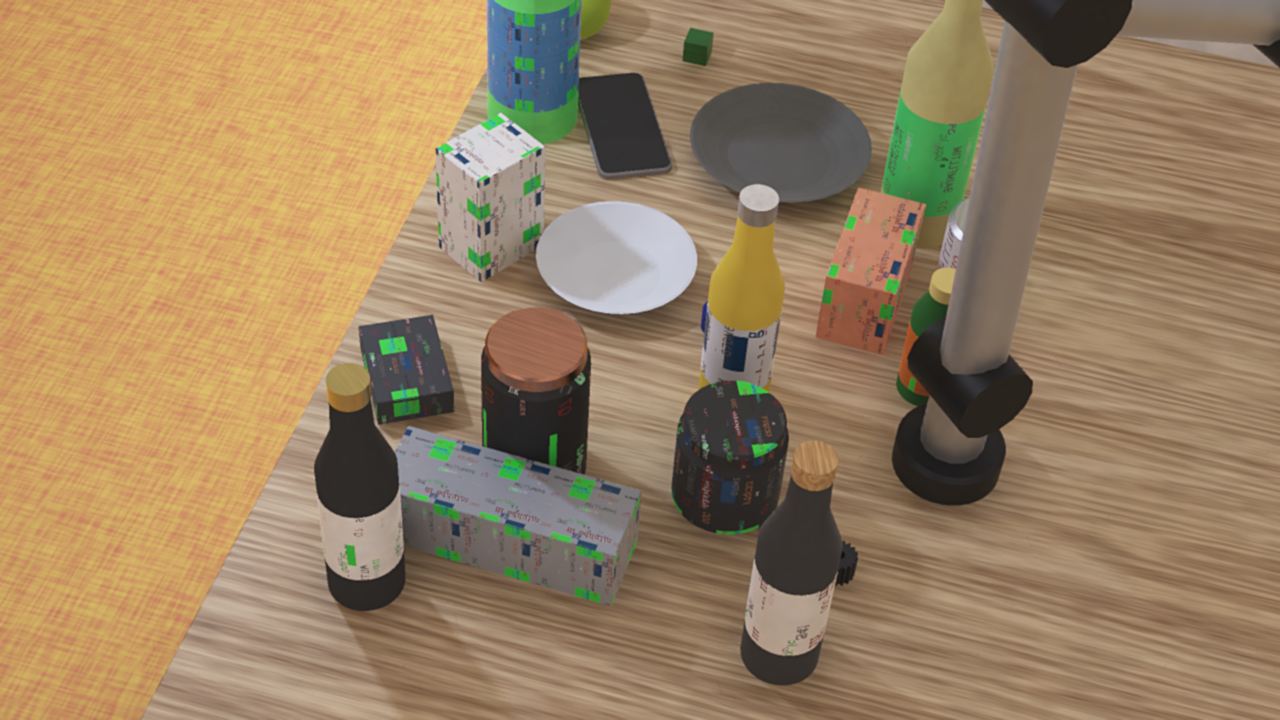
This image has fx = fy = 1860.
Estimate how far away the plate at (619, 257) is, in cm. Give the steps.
Real size ≈ 14.3 cm
Edge pixels: (536, 257), (696, 257)
Size in pixels = 696 - 536 = 160 px
Distance from the camera = focal length × real size / size in pixels = 1860 × 14.3 / 160 = 166.2 cm
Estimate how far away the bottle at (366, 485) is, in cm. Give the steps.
Real size ≈ 5.8 cm
Edge pixels: (316, 490), (398, 483)
Size in pixels = √((398 - 316)² + (490 - 483)²) = 82 px
Distance from the camera = focal length × real size / size in pixels = 1860 × 5.8 / 82 = 131.6 cm
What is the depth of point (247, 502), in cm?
236.3
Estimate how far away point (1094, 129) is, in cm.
186.0
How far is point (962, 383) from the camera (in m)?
1.432
